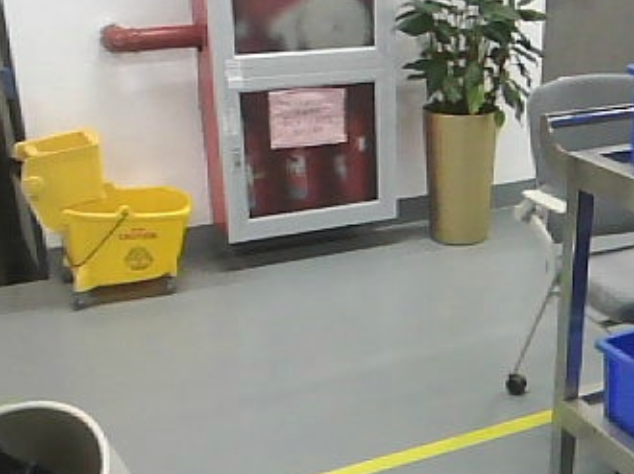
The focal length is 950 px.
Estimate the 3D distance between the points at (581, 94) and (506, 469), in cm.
100.3
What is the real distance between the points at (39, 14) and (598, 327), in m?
2.272
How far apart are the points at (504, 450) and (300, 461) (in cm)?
53.6
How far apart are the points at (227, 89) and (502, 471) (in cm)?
174.3
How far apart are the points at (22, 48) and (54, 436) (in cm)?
339.3
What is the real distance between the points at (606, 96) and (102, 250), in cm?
179.4
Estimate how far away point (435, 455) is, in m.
2.434
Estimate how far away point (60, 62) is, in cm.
331.7
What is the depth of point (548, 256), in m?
2.394
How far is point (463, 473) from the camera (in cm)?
231.5
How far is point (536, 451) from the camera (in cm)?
252.0
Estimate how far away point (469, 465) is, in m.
2.331
